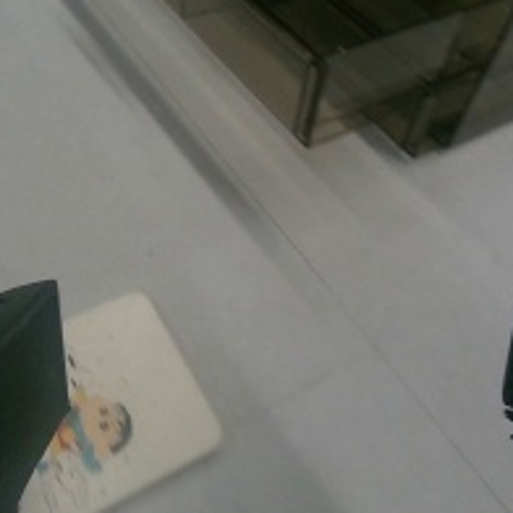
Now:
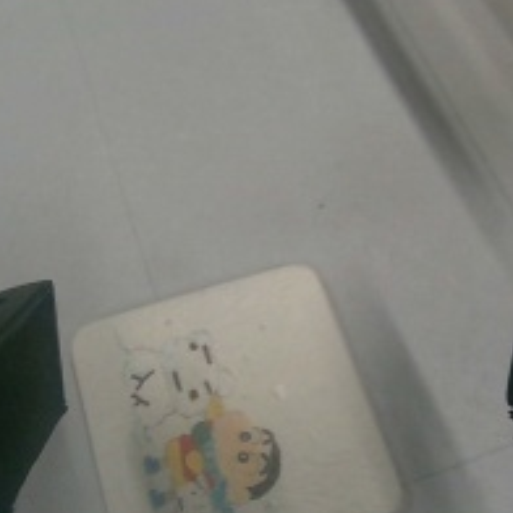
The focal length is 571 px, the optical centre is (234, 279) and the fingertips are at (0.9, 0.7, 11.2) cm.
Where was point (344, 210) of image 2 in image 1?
[166, 253]
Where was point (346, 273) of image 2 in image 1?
[171, 295]
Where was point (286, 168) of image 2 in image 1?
[120, 230]
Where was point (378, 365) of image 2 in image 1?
[199, 352]
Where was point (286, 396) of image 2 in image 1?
[132, 380]
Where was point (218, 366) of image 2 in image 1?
[80, 367]
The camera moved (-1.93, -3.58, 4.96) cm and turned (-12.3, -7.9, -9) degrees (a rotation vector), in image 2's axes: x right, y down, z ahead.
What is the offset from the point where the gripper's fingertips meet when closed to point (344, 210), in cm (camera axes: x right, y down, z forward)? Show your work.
Same point in image 1: (166, 253)
Lens distortion: small
With the camera's turn undone = (166, 253) rotated by (12.3, 7.9, 9) degrees = (259, 123)
Shift in y = 123 - 210 = -87 px
Pixels from centre = 123 - 279 = -156 px
Depth = (focal length * move down - pixels from centre * move ahead) / shift = (571 * (-3.58) - (-156) * 4.96) / (-87) = (-2044.18 - (-773.76)) / (-87) = -1270.42 / (-87) = 14.6 cm
Right of the camera = (x - centre x) * depth / focal length = (344 - 234) * 14.6 / 571 = 2.8 cm
Down from the camera = (y - centre y) * depth / focal length = (210 - 279) * 14.6 / 571 = -1.8 cm
Offset = (right, down, depth) - fingertips = (2.8, -1.8, 14.6) - (0.9, 0.7, 11.2) = (1.9, -2.5, 3.4) cm
Between the fingers? no
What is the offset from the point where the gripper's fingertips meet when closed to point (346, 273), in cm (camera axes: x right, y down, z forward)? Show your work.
Same point in image 1: (171, 295)
Lens distortion: small
With the camera's turn undone = (171, 295) rotated by (12.3, 7.9, 9) degrees = (258, 168)
Shift in y = 168 - 273 = -105 px
Pixels from centre = 168 - 279 = -111 px
Depth = (focal length * move down - pixels from centre * move ahead) / shift = (571 * (-3.58) - (-111) * 4.96) / (-105) = (-2044.18 - (-550.56)) / (-105) = -1493.62 / (-105) = 14.2 cm
Right of the camera = (x - centre x) * depth / focal length = (346 - 234) * 14.2 / 571 = 2.8 cm
Down from the camera = (y - centre y) * depth / focal length = (273 - 279) * 14.2 / 571 = -0.1 cm
Offset = (right, down, depth) - fingertips = (2.8, -0.1, 14.2) - (0.9, 0.7, 11.2) = (1.9, -0.8, 3.0) cm
Between the fingers? no
